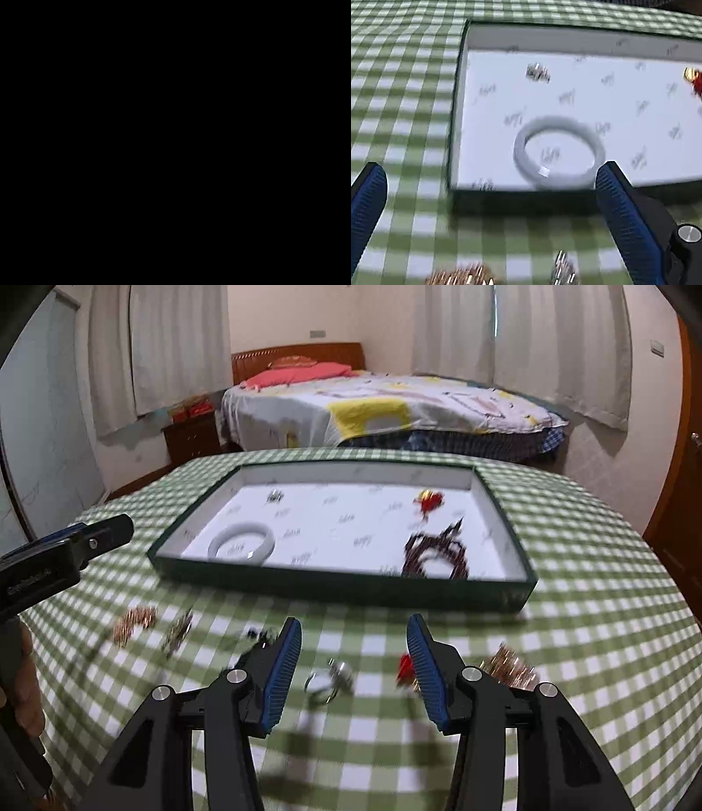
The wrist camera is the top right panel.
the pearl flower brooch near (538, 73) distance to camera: 32.1 cm.
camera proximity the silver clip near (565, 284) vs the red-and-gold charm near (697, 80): The silver clip.
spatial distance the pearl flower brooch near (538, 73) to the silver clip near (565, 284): 20.6 cm.
